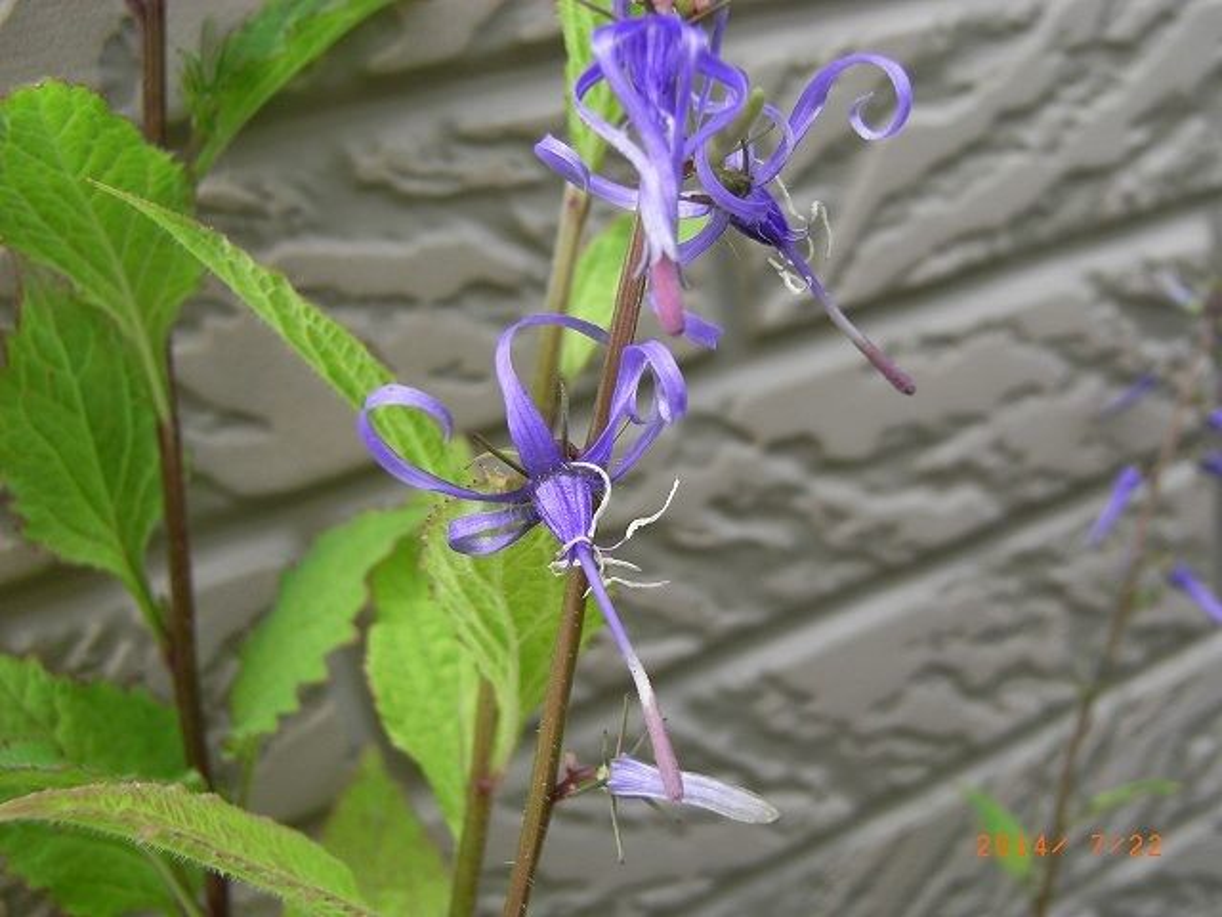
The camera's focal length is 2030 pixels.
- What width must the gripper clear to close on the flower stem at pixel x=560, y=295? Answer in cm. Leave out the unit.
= 0.3
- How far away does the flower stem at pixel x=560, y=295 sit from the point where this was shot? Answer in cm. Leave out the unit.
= 23.1
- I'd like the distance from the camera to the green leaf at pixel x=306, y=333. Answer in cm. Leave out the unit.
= 18.7
